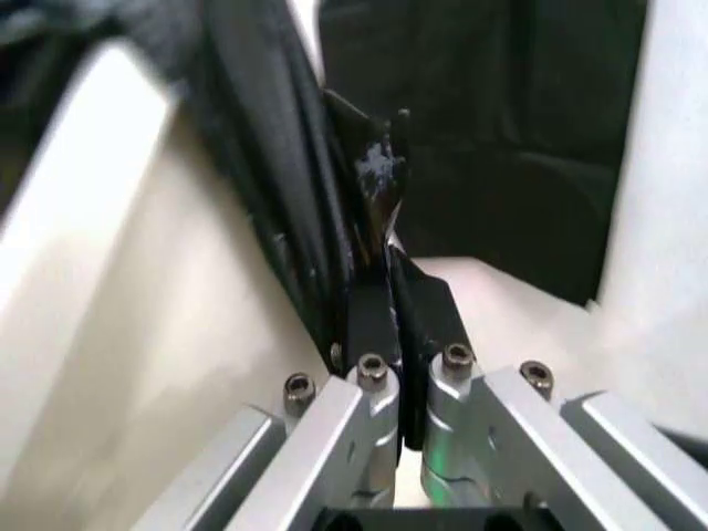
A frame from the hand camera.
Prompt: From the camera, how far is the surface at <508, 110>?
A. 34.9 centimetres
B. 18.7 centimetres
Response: A.

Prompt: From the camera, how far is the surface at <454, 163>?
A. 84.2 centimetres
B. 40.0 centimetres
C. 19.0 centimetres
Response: B.

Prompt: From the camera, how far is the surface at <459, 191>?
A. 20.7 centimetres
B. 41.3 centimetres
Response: B.

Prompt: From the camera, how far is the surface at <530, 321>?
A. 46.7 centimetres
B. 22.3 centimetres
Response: A.

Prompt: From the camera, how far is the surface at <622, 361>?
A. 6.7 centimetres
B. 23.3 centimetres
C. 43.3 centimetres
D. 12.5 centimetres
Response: C.

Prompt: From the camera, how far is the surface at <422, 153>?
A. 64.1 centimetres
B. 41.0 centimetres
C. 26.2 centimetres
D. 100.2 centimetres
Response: B.

